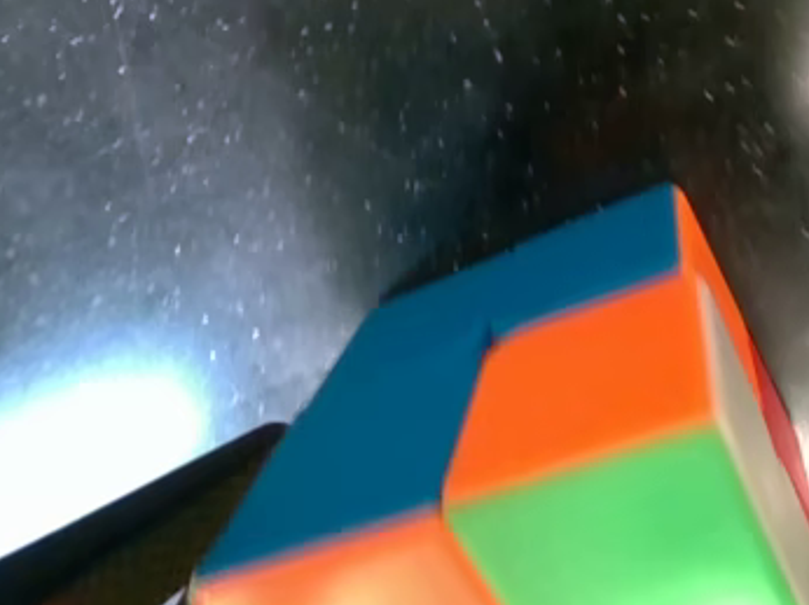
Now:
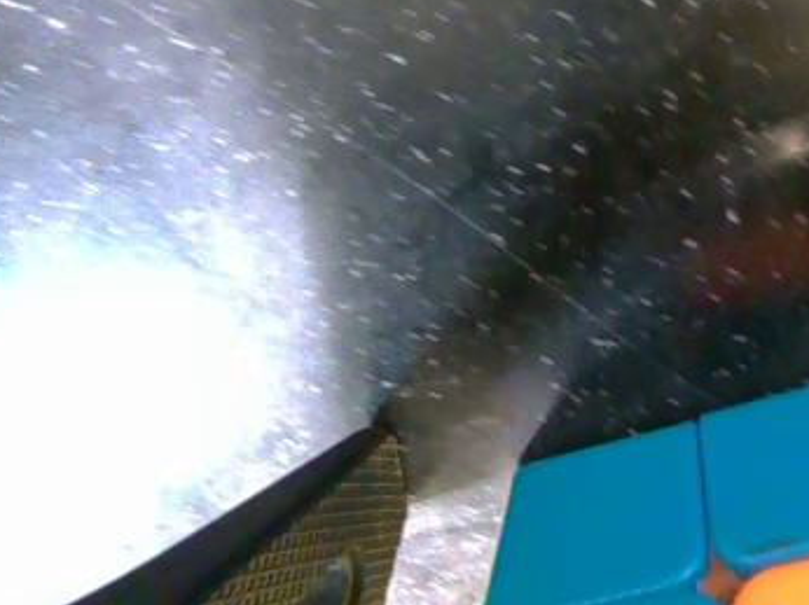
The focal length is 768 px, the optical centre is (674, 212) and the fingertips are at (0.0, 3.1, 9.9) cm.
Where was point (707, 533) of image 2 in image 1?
[488, 321]
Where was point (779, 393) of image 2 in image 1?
[576, 218]
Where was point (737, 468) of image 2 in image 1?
[525, 276]
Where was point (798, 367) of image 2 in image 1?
[590, 196]
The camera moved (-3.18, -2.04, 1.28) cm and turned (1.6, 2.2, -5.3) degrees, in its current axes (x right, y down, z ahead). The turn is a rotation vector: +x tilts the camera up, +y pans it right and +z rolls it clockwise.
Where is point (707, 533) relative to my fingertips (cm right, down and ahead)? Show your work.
Match in image 1: (488, 321)
Lens distortion: small
With the camera's turn undone = (488, 321) rotated by (-1.6, -2.2, 5.3) degrees = (445, 325)
Parallax in x = 445 - 707 = -262 px
Pixels from centre = 445 - 674 = -229 px
Depth = (focal length · move right - pixels from centre · move ahead) / parallax = (768 · (-3.18) - (-229) · 1.28) / (-262) = (-2442.24 - (-293.12)) / (-262) = -2149.12 / (-262) = 8.2 cm
Right of the camera = (x - centre x) · depth / focal length = (707 - 674) · 8.2 / 768 = 0.4 cm
Down from the camera = (y - centre y) · depth / focal length = (533 - 212) · 8.2 / 768 = 3.4 cm
Offset = (right, down, depth) - fingertips = (0.4, 3.4, 8.2) - (0.0, 3.1, 9.9) = (0.4, 0.3, -1.7) cm
Between the fingers? yes
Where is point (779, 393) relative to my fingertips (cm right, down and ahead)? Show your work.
Match in image 1: (576, 218)
Lens distortion: small
With the camera's turn undone = (576, 218) rotated by (-1.6, -2.2, 5.3) degrees = (545, 229)
Parallax in x = 545 - 779 = -234 px
Pixels from centre = 545 - 674 = -129 px
Depth = (focal length · move right - pixels from centre · move ahead) / parallax = (768 · (-3.18) - (-129) · 1.28) / (-234) = (-2442.24 - (-165.12)) / (-234) = -2277.12 / (-234) = 9.7 cm
Right of the camera = (x - centre x) · depth / focal length = (779 - 674) · 9.7 / 768 = 1.3 cm
Down from the camera = (y - centre y) · depth / focal length = (393 - 212) · 9.7 / 768 = 2.3 cm
Offset = (right, down, depth) - fingertips = (1.3, 2.3, 9.7) - (0.0, 3.1, 9.9) = (1.3, -0.8, -0.2) cm
Between the fingers? yes
